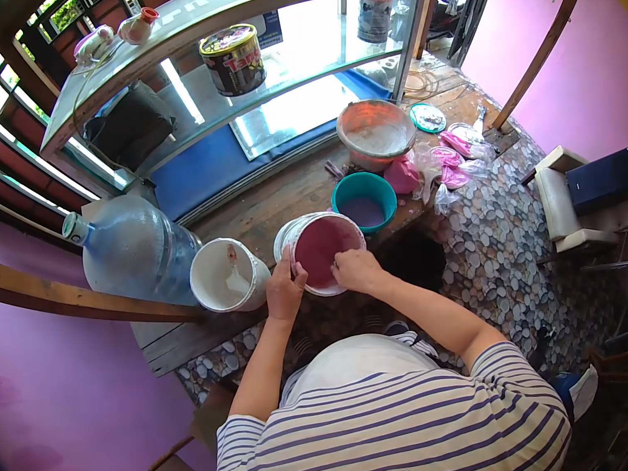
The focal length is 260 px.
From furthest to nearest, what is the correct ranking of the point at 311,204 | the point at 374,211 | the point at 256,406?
the point at 311,204 > the point at 374,211 > the point at 256,406

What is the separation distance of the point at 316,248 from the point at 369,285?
1.010 feet

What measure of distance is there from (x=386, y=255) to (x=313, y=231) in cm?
67.1

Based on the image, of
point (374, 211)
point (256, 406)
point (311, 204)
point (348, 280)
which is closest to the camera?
point (256, 406)

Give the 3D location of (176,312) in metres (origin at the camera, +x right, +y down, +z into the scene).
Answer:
(-0.360, 0.199, 0.576)

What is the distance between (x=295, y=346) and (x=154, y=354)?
0.797m

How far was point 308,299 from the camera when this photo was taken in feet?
4.787

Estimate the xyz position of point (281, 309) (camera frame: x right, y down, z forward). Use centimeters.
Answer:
(-6.4, 14.8, 49.2)

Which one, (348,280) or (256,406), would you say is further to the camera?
(348,280)

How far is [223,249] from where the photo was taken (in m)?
0.759

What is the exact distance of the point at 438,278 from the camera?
1.159 m

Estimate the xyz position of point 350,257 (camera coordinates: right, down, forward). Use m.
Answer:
(0.071, 0.043, 0.504)

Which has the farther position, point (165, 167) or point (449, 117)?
point (449, 117)

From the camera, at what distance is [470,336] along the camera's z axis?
0.352 meters

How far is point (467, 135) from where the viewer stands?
0.857 metres

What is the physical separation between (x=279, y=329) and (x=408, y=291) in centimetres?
25.8

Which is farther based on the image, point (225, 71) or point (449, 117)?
point (449, 117)

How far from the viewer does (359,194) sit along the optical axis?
715mm

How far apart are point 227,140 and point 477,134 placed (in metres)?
1.018

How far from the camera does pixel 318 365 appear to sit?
1.347ft

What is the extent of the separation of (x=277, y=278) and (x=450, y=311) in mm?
325

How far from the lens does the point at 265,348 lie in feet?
1.505

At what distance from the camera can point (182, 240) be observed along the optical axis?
1.959 ft
